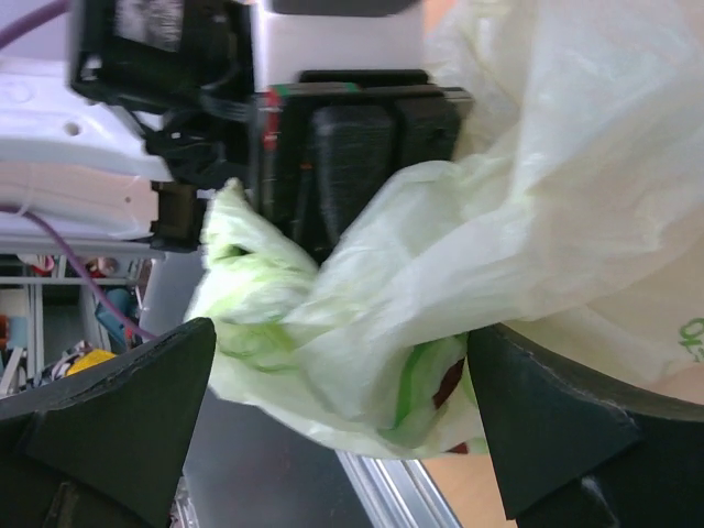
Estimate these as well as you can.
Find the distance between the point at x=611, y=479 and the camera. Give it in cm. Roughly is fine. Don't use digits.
Seven centimetres

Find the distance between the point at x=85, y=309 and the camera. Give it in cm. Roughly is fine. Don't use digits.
Two hundred forty-eight centimetres

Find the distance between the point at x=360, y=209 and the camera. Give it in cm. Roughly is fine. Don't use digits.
Fourteen centimetres

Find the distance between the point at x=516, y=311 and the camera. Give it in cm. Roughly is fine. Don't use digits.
Twelve centimetres

